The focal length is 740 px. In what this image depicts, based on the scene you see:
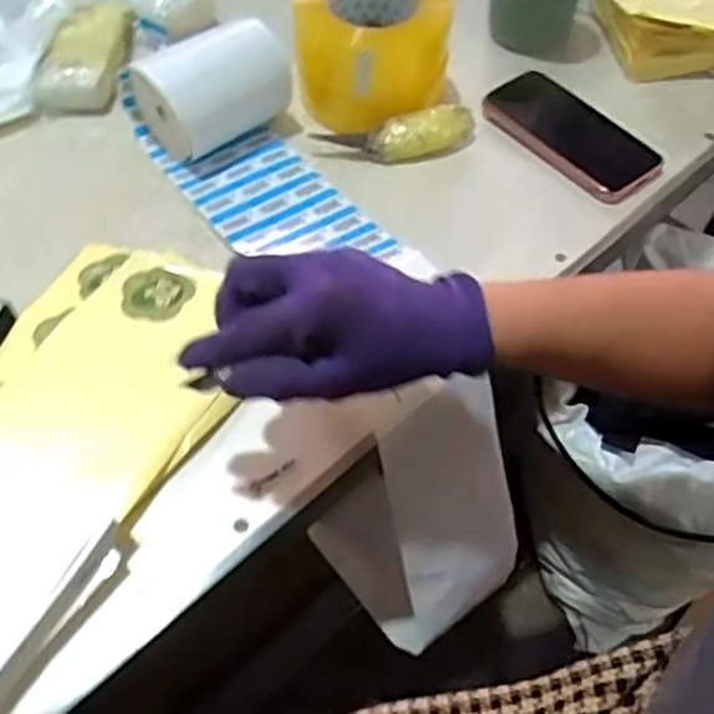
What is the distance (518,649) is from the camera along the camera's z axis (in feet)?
2.82

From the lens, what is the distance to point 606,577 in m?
0.82

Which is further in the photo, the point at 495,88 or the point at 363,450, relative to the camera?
the point at 495,88

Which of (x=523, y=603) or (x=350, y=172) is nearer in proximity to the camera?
(x=350, y=172)

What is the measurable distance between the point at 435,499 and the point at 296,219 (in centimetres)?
24.8

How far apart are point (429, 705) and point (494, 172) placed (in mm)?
430

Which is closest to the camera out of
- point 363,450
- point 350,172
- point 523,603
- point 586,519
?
point 363,450

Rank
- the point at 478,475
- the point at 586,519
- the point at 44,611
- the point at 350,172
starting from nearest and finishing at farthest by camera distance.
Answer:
the point at 44,611, the point at 478,475, the point at 350,172, the point at 586,519

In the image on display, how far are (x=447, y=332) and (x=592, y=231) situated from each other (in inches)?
11.02

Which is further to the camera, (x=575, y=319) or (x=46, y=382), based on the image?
(x=46, y=382)

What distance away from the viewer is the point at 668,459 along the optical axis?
692 millimetres

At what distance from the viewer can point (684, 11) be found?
0.73 m

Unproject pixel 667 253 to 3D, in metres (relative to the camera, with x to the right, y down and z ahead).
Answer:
(0.336, -0.113, 0.804)

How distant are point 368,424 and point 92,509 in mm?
181

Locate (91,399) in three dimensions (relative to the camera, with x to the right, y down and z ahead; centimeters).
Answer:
(-18.0, 2.9, 50.2)

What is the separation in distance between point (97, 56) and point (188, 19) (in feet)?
0.31

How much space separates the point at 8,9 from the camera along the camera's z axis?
0.71 meters

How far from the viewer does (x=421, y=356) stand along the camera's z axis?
403mm

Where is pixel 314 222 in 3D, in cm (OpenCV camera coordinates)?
(-3.5, -10.9, 60.0)

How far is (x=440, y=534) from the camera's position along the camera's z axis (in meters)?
0.55

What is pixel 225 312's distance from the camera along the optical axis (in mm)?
403

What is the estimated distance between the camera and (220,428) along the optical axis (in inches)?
19.61

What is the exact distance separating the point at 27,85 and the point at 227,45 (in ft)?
0.60
